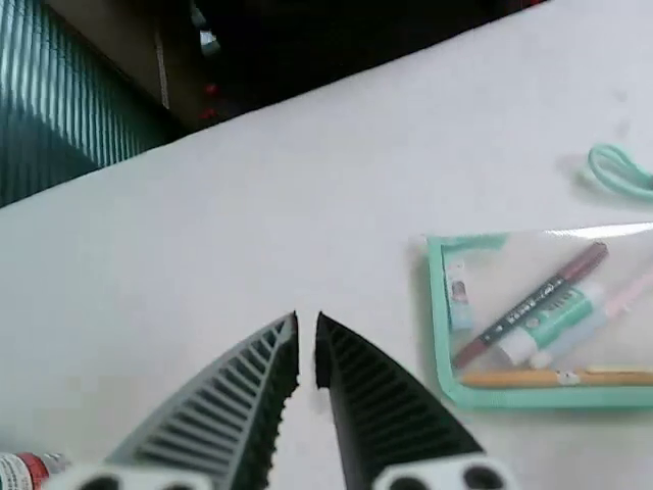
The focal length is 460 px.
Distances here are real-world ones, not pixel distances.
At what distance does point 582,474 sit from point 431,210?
0.671 feet

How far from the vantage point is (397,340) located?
0.344 m

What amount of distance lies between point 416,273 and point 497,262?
0.060m

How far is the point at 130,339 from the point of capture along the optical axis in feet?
1.266

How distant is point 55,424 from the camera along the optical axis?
37.5 centimetres

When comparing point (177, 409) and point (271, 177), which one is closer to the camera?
point (177, 409)

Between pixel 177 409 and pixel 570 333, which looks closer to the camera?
pixel 177 409

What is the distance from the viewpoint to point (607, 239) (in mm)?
337

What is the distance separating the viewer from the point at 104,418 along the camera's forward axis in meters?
0.369

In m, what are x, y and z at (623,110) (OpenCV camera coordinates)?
(0.241, -0.102, 0.364)

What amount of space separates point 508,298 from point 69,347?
1.170 ft

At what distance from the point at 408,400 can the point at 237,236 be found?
31.2 cm

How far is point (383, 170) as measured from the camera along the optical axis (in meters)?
0.390

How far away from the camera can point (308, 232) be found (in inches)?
15.18

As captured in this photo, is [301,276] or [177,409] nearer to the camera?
[177,409]

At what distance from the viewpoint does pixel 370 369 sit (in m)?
0.112

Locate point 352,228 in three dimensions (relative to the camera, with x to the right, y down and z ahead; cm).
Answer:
(2.9, -1.0, 37.9)

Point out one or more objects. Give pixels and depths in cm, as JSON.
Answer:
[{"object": "pouch", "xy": [531, 317], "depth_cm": 32.9}]
